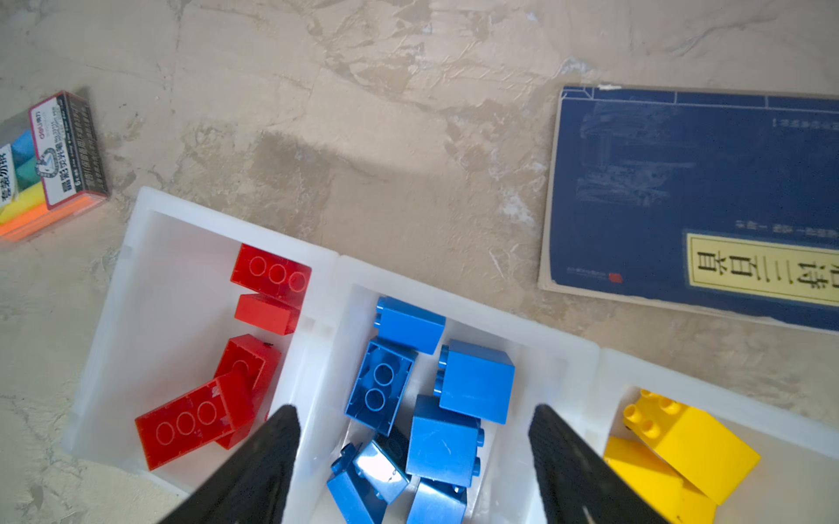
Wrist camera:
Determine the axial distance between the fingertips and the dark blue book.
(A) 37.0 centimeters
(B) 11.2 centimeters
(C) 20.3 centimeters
B
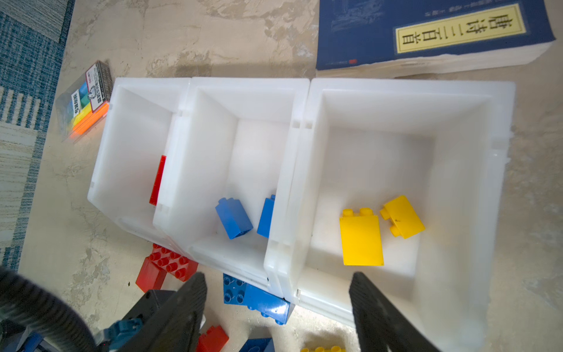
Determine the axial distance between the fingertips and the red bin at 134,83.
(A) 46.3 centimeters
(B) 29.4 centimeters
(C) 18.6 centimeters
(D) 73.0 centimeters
C
